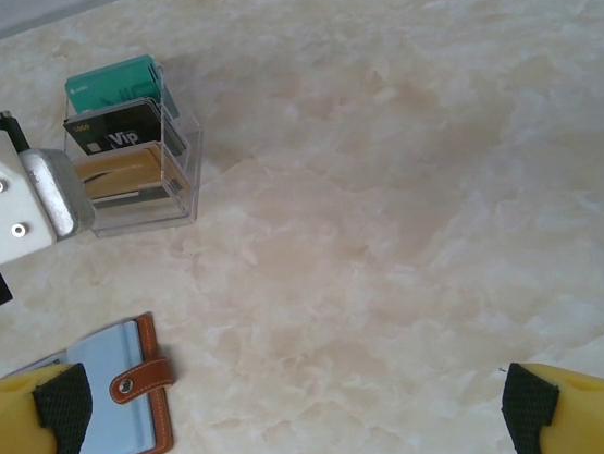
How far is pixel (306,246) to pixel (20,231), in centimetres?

18.7 cm

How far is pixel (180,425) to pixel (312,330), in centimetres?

11.8 cm

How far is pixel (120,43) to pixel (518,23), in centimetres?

40.8 cm

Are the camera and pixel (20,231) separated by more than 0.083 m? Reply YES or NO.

YES

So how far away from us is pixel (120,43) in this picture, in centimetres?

48.1 cm

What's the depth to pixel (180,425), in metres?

0.305 m

